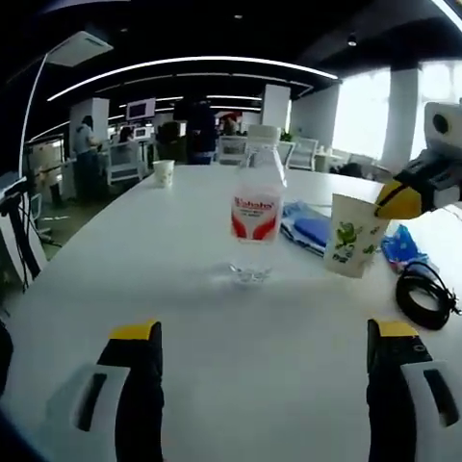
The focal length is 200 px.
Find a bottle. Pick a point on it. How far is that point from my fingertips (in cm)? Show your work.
Where the fingertips would meet: pixel (253, 315), depth ≈ 12.4 cm
Bottle: pixel (256, 206), depth ≈ 19.1 cm
Forward = object depth - fingertip depth = 19.1 - 12.4 = 6.7 cm
Right of the fingertips ≈ 0.2 cm
Down from the fingertips ≈ -8.0 cm
Total distance = sqrt(forward^2 + right^2 + down^2) = sqrt(6.7^2 + 0.2^2 + (-8.0)^2) = 10.4 cm
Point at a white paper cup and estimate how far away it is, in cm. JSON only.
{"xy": [163, 167], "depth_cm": 56.1}
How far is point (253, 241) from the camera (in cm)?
20.8
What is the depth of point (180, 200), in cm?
48.7
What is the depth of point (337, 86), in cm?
348.1
